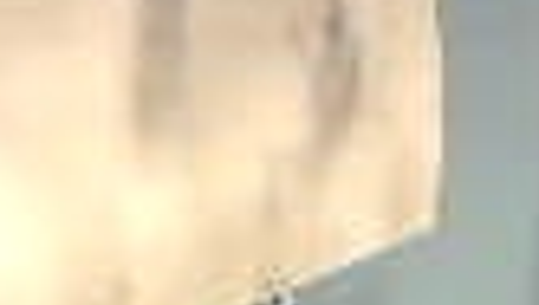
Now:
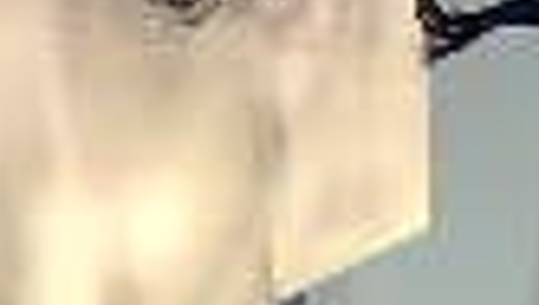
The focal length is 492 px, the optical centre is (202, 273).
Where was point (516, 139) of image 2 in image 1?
[513, 142]
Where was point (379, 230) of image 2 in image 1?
[382, 225]
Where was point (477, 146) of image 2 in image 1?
[474, 147]
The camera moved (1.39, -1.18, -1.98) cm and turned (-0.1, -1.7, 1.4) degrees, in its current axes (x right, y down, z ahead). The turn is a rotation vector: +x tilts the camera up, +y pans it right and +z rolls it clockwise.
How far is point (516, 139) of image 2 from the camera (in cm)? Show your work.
Same point in image 1: (513, 142)
Lens distortion: too large to triangulate
Estimated depth ≈ 93.6 cm
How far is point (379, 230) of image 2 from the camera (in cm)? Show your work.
Same point in image 1: (382, 225)
Lens distortion: too large to triangulate
Estimated depth ≈ 58.0 cm
